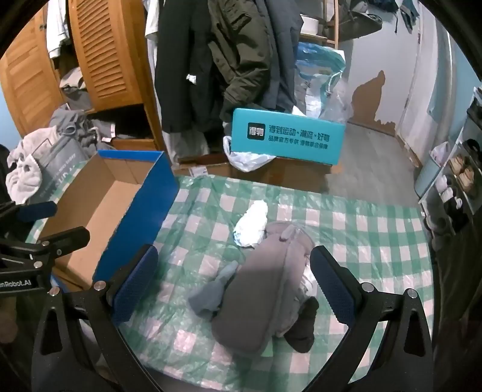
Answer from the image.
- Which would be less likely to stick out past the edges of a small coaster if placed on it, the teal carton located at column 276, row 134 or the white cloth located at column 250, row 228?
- The white cloth
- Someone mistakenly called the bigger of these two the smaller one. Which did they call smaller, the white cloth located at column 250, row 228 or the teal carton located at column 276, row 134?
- The teal carton
